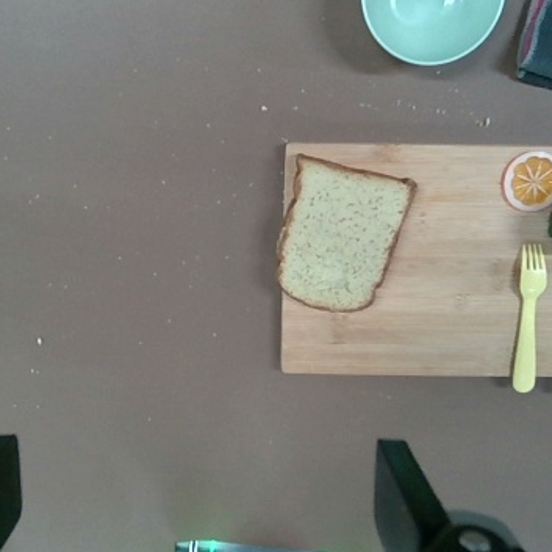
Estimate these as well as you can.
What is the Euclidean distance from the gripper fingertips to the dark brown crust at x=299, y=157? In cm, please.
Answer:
43.3 centimetres.
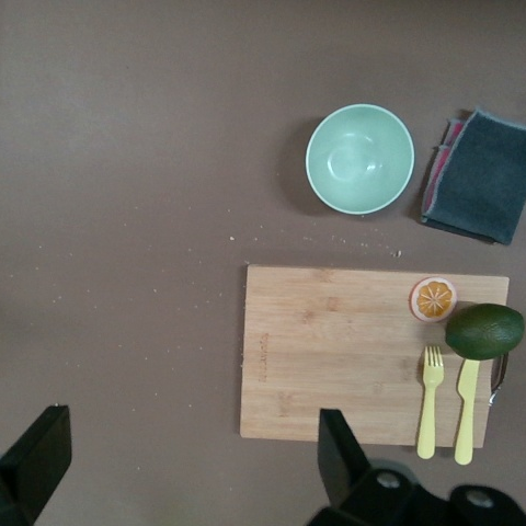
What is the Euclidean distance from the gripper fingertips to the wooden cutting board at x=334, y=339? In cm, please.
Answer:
41.5 centimetres.
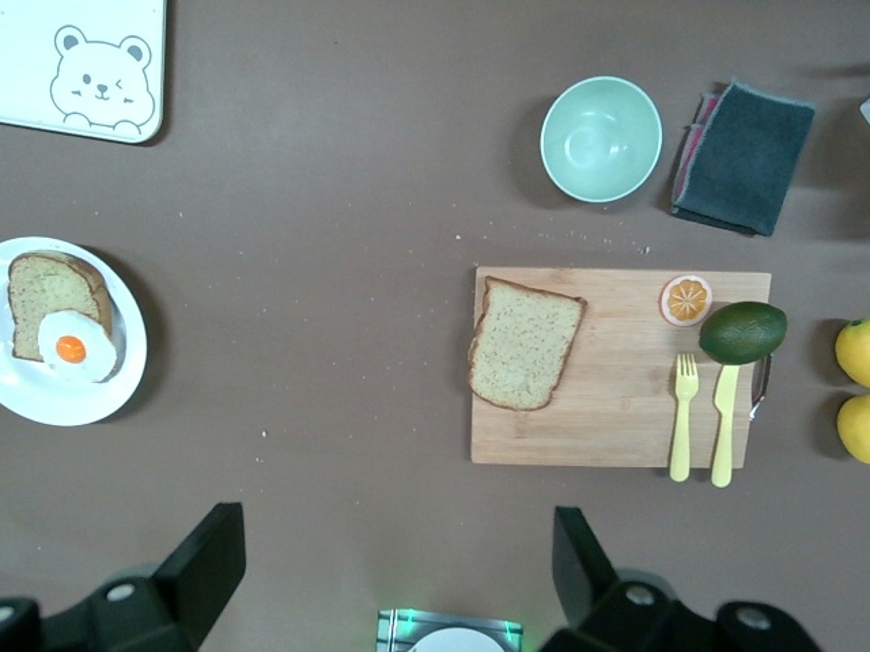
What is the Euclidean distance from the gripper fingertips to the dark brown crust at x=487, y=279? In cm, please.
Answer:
44.3 centimetres.
